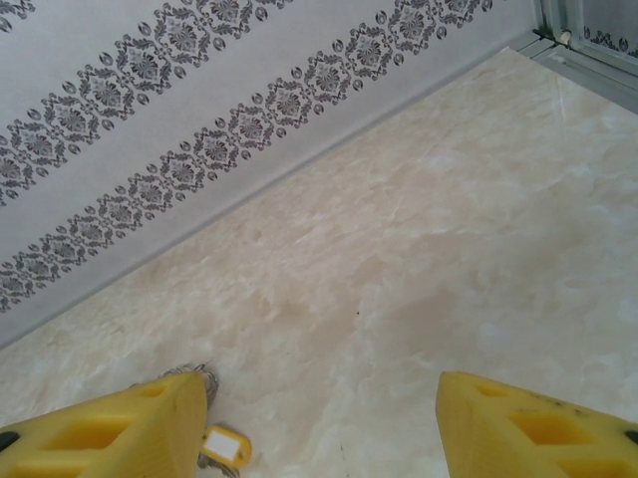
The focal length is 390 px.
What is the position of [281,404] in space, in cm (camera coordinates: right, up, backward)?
(-3.0, -13.1, -31.6)

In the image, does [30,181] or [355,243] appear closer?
[355,243]

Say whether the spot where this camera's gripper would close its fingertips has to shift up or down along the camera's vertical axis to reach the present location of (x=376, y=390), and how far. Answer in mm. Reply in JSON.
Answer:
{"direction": "down", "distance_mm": 72}

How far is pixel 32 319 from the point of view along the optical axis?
68.4 cm

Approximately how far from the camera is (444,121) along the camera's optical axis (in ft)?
1.45

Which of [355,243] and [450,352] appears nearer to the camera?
[450,352]

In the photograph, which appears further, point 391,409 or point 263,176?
point 263,176

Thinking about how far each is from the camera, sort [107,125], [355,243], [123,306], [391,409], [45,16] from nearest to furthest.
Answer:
[391,409] < [355,243] < [45,16] < [107,125] < [123,306]

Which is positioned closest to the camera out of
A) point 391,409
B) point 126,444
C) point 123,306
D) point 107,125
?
point 126,444

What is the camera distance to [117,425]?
0.07 meters

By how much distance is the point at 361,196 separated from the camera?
0.43m

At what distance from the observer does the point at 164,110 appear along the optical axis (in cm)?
49.9

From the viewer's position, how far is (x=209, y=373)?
377 mm

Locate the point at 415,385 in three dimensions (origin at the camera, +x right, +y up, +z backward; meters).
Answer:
(0.067, -0.099, -0.271)

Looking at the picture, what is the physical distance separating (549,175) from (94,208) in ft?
1.90

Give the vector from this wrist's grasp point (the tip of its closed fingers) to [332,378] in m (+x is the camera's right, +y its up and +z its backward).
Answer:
(0.010, -0.071, -0.214)

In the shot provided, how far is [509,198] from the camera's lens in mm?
330

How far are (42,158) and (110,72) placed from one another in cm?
15.9

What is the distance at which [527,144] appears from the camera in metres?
0.36

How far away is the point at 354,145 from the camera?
0.51m

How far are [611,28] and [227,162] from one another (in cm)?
48.8

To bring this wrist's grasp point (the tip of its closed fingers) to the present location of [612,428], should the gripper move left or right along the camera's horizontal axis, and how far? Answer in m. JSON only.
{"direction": "right", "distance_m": 0.048}

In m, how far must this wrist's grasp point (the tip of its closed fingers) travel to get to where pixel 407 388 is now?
0.20

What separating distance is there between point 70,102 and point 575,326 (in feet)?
1.86

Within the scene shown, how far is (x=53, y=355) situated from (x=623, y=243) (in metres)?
0.68

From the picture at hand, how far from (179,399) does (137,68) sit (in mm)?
491

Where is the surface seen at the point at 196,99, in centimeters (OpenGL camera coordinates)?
(-15.6, 18.4, -49.7)
